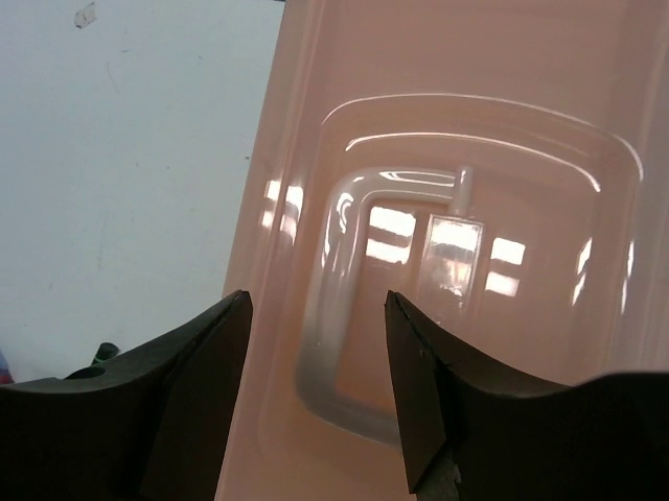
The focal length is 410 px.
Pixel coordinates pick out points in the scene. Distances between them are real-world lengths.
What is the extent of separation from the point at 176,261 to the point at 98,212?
0.11m

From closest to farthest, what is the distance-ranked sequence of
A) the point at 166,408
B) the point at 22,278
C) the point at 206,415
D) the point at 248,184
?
the point at 166,408
the point at 206,415
the point at 248,184
the point at 22,278

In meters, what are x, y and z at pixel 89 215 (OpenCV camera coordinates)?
(-0.265, -0.045, 0.439)

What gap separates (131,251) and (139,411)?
405 mm

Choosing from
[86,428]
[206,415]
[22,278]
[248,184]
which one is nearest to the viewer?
[86,428]

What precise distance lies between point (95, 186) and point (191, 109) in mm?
135

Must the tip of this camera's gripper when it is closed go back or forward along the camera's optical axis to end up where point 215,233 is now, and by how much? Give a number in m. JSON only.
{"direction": "forward", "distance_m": 0.263}

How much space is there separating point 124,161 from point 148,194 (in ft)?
0.16

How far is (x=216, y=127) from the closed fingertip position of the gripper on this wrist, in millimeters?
329

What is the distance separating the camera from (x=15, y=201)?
45.7cm

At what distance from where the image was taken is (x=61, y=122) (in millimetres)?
453

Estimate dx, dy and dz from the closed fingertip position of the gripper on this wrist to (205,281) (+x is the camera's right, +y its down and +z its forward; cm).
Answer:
(-12.4, 0.8, 26.1)

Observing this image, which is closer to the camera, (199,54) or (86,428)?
(86,428)

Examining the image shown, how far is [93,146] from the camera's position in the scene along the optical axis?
17.47 inches

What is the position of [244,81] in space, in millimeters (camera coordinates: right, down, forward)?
(-93, -180, 418)

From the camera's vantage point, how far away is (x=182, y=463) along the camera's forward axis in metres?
0.09

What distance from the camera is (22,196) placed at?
0.46 m

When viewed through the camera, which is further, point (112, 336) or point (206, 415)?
point (112, 336)

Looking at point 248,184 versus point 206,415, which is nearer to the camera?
point 206,415

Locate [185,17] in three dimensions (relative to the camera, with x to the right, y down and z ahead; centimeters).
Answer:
(-16.0, -25.8, 43.5)

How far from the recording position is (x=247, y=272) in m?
0.40

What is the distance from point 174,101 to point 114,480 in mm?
439

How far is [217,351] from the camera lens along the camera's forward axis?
0.11 meters

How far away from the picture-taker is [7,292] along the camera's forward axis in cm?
45.1

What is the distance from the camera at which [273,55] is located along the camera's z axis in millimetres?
414

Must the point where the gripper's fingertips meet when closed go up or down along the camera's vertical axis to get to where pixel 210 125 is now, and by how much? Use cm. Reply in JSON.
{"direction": "up", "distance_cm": 15.2}

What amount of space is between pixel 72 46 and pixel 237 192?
0.27m
